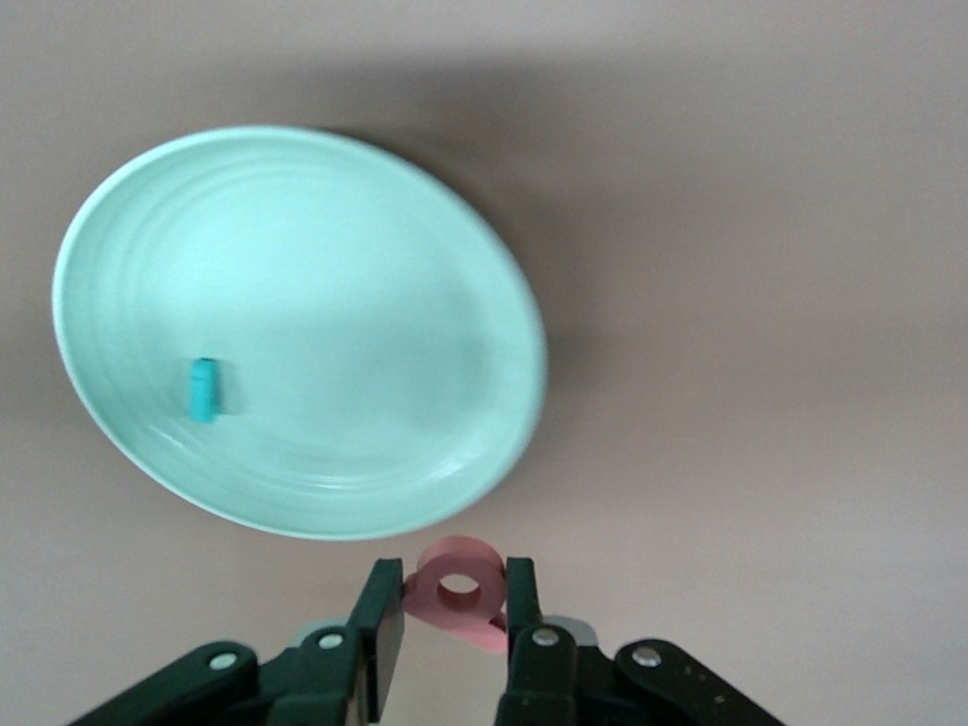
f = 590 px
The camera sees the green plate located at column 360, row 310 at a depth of 25.4cm.
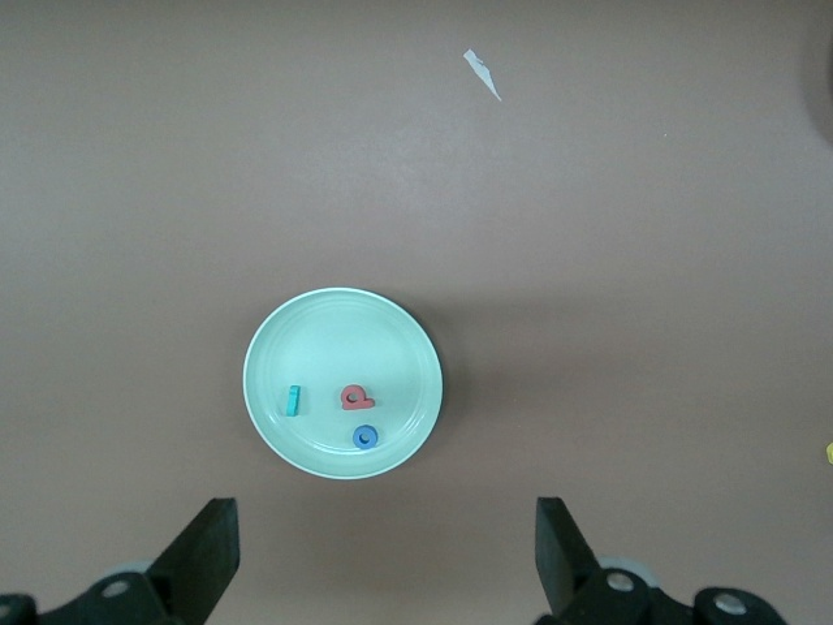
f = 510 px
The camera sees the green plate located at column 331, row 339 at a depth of 51.2cm.
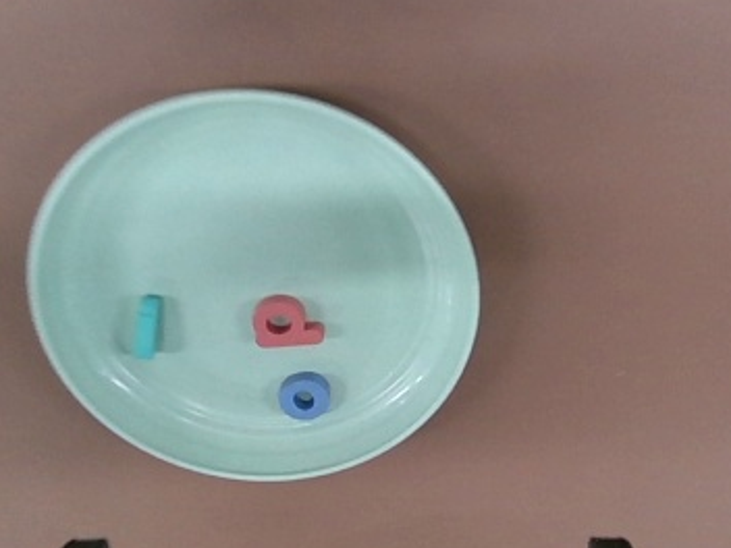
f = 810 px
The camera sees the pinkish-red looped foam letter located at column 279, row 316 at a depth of 38.4cm.
